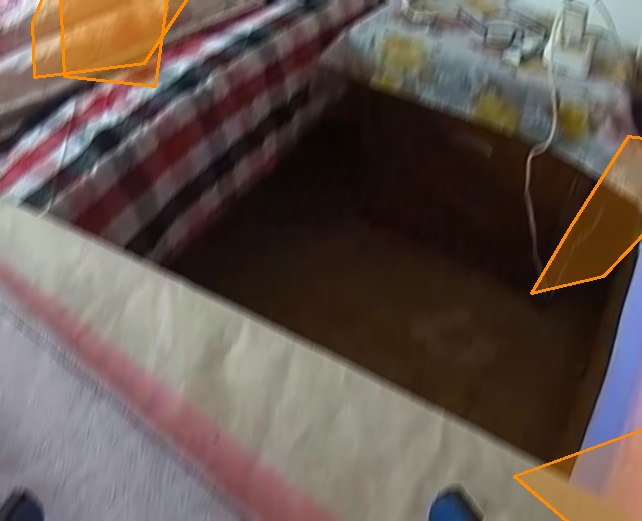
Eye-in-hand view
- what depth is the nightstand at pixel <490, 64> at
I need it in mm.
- ~785mm.
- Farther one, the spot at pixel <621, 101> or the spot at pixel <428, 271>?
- The spot at pixel <428, 271>.
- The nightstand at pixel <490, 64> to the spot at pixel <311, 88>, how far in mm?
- ~317mm.
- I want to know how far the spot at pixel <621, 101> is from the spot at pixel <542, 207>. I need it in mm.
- ~245mm.
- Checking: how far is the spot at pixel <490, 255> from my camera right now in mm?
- ~1004mm.
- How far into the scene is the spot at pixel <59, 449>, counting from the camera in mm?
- ~145mm.
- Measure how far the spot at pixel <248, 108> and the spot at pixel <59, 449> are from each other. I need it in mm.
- ~733mm.
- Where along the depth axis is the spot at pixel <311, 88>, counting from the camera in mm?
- ~922mm.
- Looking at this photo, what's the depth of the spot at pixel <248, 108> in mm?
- ~812mm.
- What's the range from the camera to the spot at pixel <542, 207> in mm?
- ~884mm.
